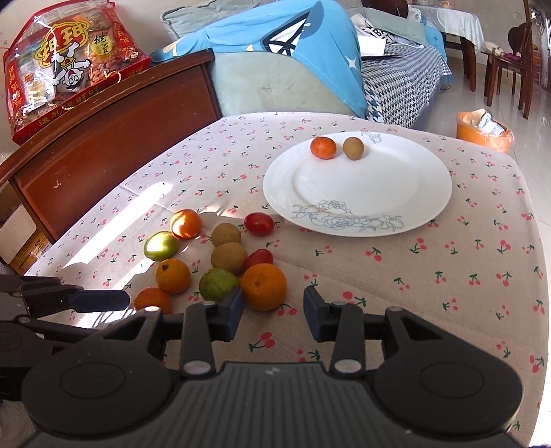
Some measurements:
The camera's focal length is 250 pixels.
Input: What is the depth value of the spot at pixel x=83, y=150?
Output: roughly 0.334 m
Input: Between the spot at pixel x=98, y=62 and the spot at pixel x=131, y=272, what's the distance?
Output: roughly 0.551 m
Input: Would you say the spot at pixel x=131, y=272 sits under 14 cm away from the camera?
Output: no
